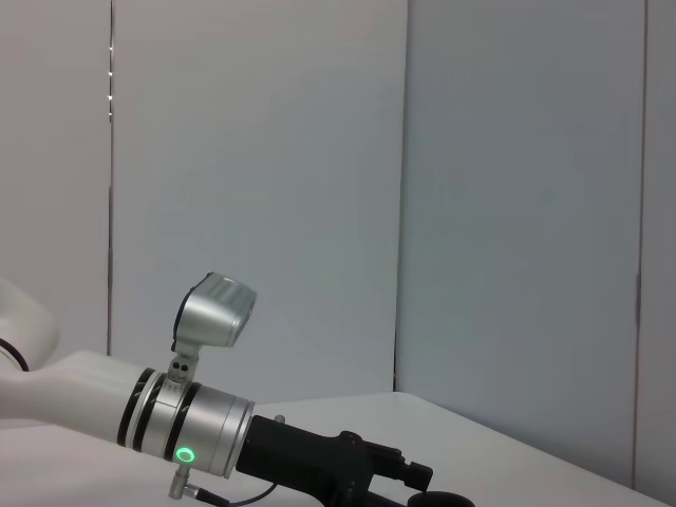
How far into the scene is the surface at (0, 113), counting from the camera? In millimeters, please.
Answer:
The camera is 703 mm from the surface at (0, 113).
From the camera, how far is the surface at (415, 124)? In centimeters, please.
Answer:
Somewhere near 92.5 cm.
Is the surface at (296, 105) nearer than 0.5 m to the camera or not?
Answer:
No.
